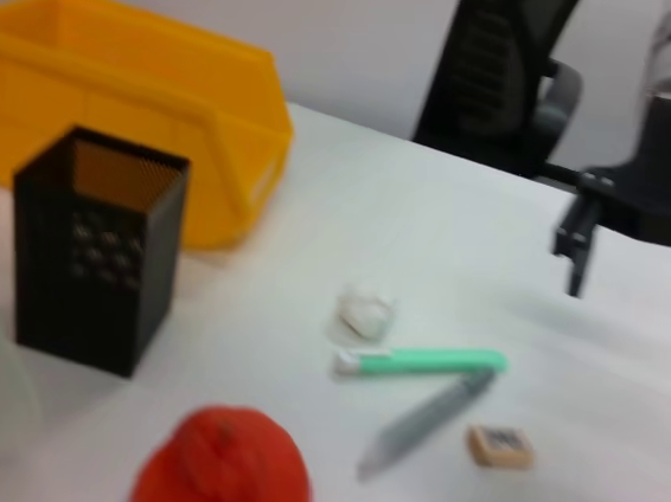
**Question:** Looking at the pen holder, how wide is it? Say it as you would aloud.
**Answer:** Nine centimetres

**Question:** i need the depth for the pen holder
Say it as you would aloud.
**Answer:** Thirty-seven centimetres

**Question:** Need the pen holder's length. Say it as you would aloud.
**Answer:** Thirteen centimetres

